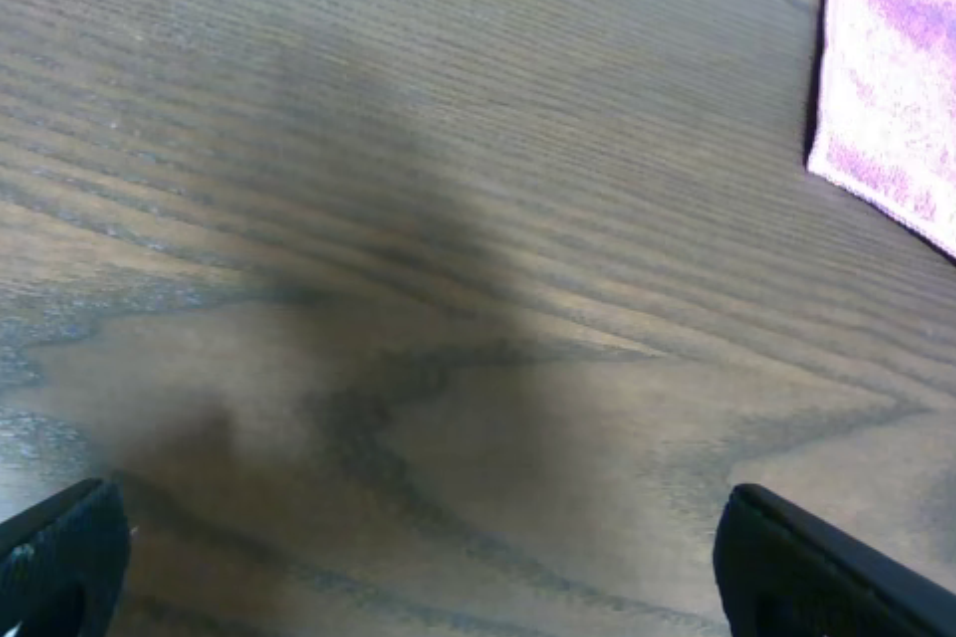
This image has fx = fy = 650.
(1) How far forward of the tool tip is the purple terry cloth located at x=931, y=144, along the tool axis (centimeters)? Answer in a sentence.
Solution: The approach depth from the fingertips to the purple terry cloth located at x=931, y=144 is about 22 centimetres.
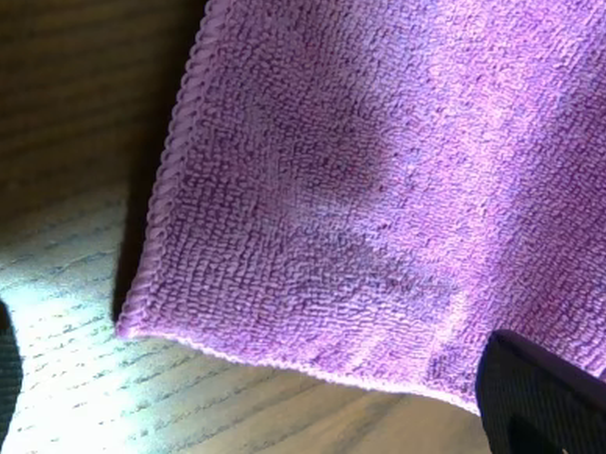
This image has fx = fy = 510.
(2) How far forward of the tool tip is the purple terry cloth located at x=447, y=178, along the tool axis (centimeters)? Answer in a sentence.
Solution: The approach depth from the fingertips to the purple terry cloth located at x=447, y=178 is about 5 centimetres.
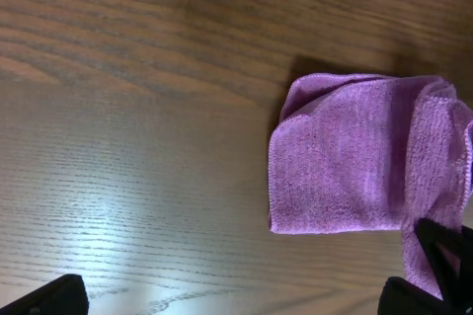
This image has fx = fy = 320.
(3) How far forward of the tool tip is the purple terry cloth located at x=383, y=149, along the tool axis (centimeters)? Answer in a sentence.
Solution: The approach depth from the fingertips to the purple terry cloth located at x=383, y=149 is about 20 centimetres.
